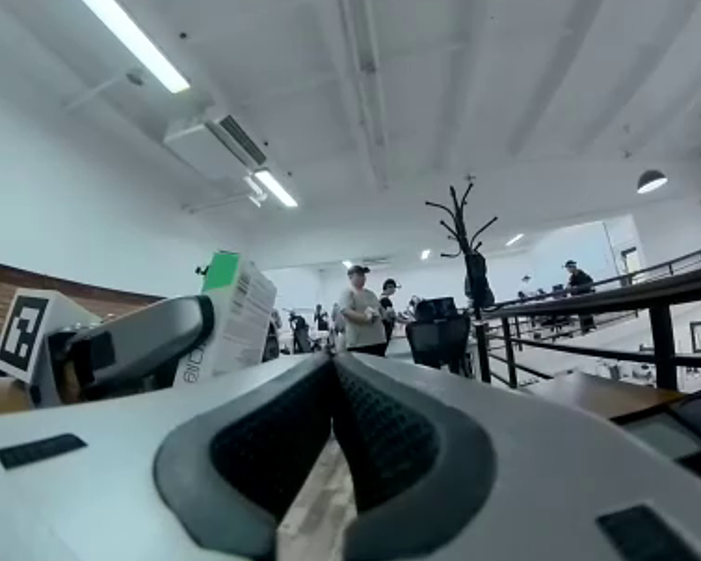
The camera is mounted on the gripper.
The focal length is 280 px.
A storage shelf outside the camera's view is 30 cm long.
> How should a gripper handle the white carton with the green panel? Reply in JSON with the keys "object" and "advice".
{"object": "white carton with a green panel", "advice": "Grip it gently by two opposite sides, and avoid squeezing hard enough to crush it."}
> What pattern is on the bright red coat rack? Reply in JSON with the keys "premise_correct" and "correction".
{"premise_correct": false, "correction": "The coat rack is not bright red; it looks black or very dark, with no visible pattern."}
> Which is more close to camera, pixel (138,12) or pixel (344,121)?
pixel (138,12)
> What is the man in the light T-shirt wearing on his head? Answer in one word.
Cap
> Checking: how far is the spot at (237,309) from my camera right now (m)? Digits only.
0.19
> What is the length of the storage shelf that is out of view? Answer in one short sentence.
The storage shelf is 30 cm long.
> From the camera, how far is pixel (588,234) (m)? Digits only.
6.09
